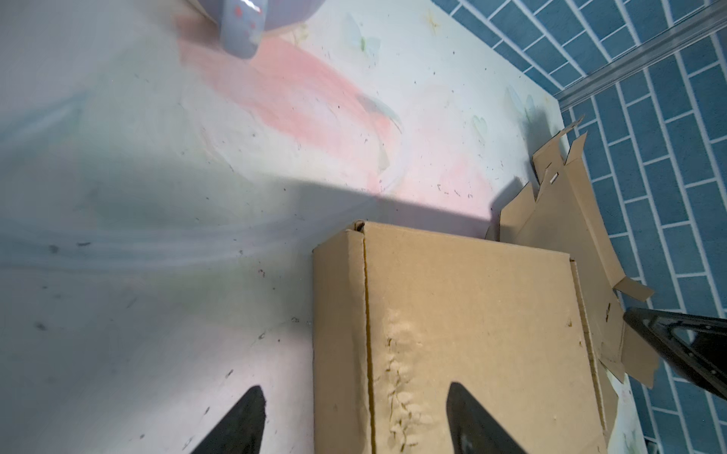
> Estimate how far from the lens the crumpled dent near 401,354 is.
131 mm
> Compare pixel 179,245 with pixel 208,83: which one is closer to the camera?
Pixel 179,245
> What's the camera depth reading for pixel 123,428?
109 mm
> pixel 646,329 further from lens than pixel 302,353
Reply YES or NO.
YES
> Which sits further from the lens, pixel 458,153 or pixel 187,213?
Pixel 458,153
